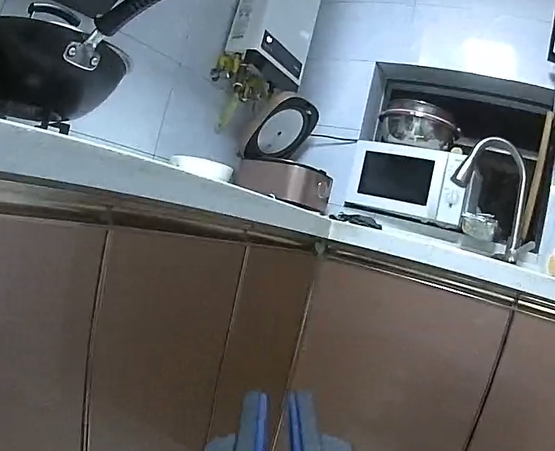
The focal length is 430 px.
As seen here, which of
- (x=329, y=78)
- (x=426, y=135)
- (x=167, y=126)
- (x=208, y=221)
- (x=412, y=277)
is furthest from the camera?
(x=329, y=78)

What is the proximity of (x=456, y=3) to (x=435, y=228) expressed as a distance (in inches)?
36.33

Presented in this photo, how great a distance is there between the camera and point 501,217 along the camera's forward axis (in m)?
1.293

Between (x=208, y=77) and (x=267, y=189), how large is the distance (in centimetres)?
42.4

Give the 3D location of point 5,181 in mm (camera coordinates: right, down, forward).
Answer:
(-237, -48, 319)

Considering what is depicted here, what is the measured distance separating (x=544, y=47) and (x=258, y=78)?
106.6cm

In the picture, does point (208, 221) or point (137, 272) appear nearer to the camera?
point (137, 272)

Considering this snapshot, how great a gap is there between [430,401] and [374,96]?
3.847ft

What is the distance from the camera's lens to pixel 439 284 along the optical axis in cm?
83.0

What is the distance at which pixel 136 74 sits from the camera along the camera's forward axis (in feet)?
3.596

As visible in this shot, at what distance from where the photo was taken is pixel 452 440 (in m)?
0.761

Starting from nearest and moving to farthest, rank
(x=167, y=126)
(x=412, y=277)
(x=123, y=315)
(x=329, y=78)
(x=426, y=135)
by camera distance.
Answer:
(x=123, y=315) < (x=412, y=277) < (x=167, y=126) < (x=426, y=135) < (x=329, y=78)

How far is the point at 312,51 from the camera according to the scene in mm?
1663

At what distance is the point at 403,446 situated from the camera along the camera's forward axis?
809 mm

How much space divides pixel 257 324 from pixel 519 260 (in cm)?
89.0

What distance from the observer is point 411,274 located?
0.860 m

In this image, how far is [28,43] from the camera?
0.469 m

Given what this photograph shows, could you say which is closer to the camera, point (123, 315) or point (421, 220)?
point (123, 315)

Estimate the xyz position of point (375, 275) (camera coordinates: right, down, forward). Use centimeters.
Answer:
(21.1, 10.5, 89.7)

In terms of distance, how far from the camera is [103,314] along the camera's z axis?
1.482ft

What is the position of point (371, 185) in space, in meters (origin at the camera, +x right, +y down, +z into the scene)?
(0.327, -0.146, 1.470)

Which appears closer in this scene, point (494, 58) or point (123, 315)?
point (123, 315)

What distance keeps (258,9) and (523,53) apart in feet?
3.119
